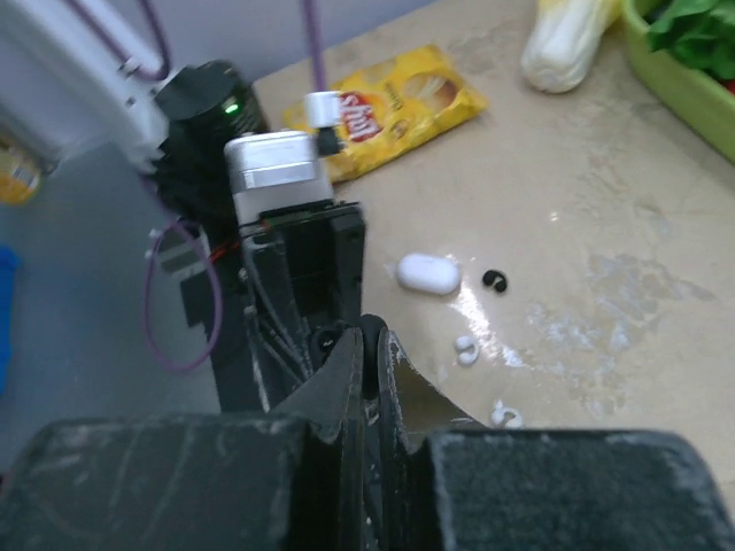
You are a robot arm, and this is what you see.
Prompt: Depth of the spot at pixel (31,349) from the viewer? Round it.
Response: Maybe 55 centimeters.

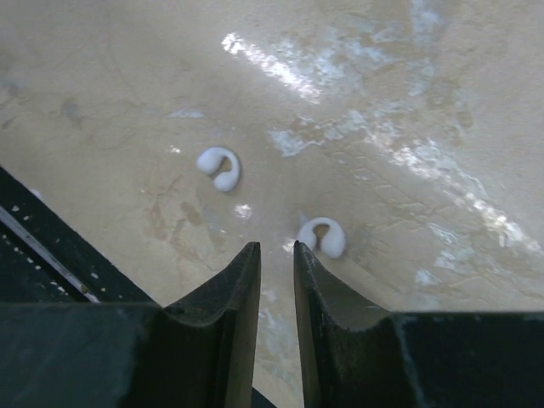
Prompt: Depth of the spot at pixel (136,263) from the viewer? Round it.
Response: Maybe 23 centimeters.

